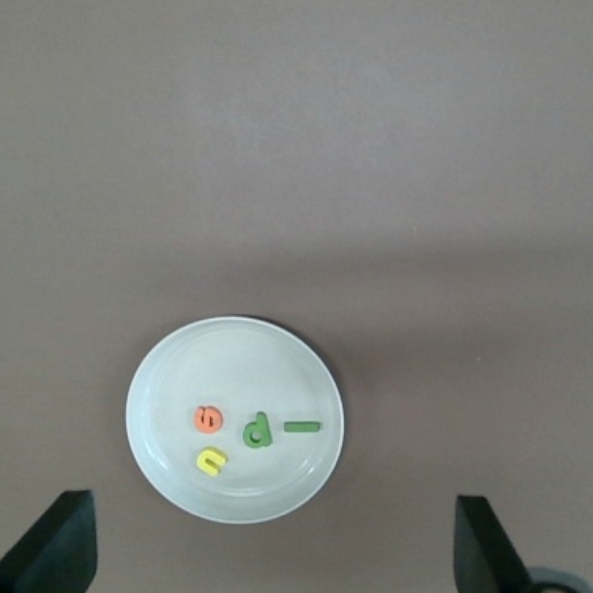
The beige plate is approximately 19.9 centimetres in width.
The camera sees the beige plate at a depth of 56.3 centimetres.
